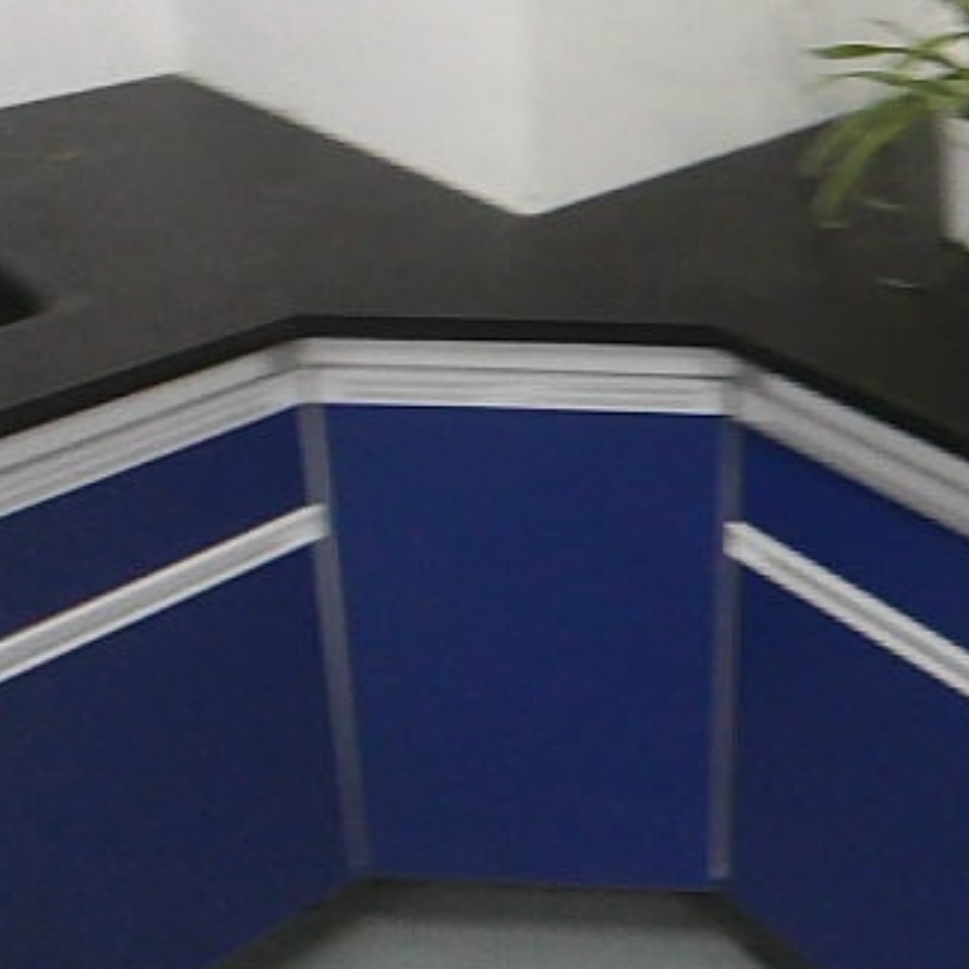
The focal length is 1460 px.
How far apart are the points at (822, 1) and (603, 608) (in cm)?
78.4
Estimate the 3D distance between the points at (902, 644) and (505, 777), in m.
0.501
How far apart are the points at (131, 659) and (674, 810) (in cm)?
56.9
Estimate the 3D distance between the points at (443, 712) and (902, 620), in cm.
50.9
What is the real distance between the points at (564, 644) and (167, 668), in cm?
37.0
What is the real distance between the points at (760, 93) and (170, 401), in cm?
77.3
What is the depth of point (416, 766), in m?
1.478
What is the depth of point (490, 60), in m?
1.392
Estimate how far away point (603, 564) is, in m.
1.376
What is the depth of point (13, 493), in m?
1.185
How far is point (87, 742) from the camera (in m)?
1.301
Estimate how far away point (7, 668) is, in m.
1.225
